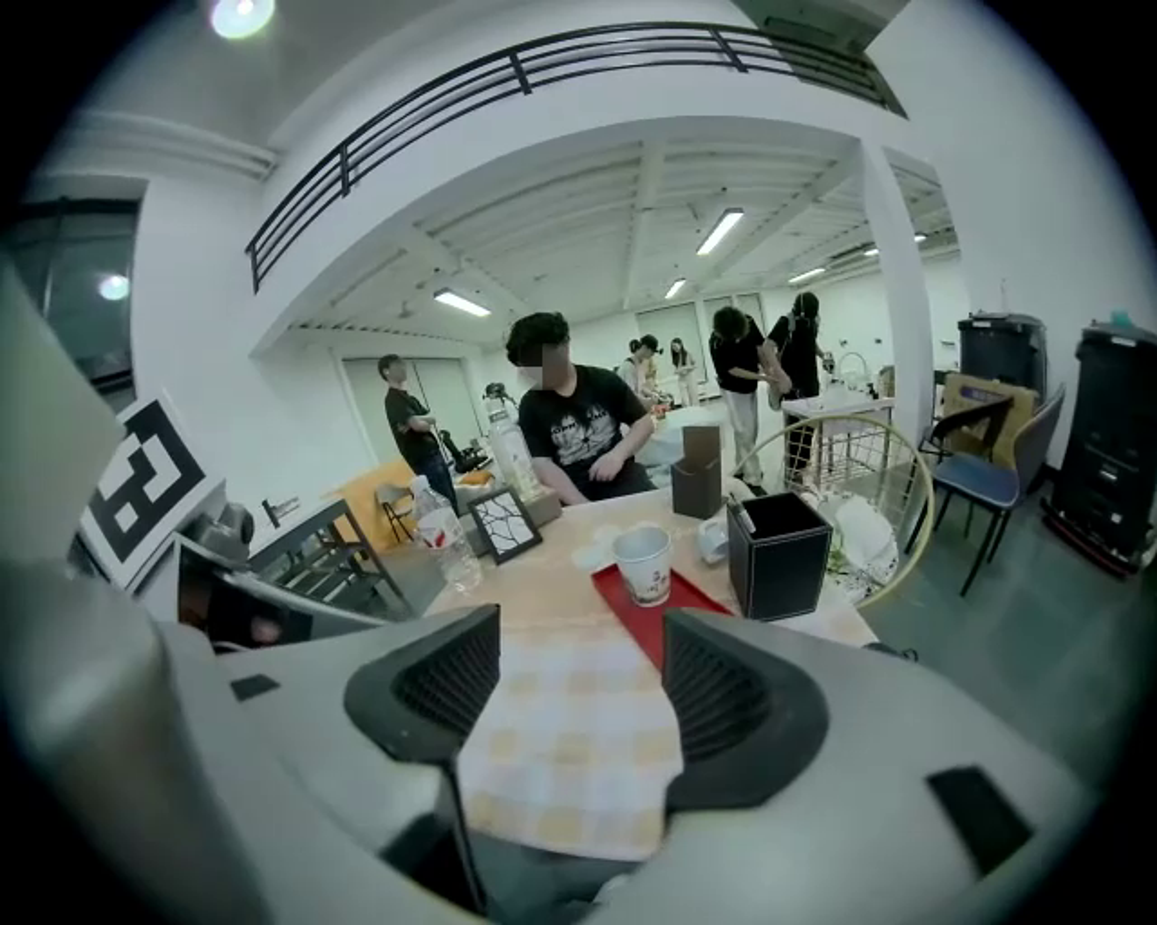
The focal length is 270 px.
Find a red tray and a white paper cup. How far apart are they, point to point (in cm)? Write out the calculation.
Red tray: pixel (640, 622), depth ≈ 30.6 cm
White paper cup: pixel (640, 550), depth ≈ 35.0 cm
Difference across the image ≈ 8.1 cm
Depth difference = 35.0 - 30.6 = 4.4 cm
Total distance = sqrt(difference across the image^2 + depth difference^2) = sqrt(8.1^2 + 4.4^2) = 9.2 cm
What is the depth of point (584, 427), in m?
1.04
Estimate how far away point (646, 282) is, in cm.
436.1
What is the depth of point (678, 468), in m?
0.50
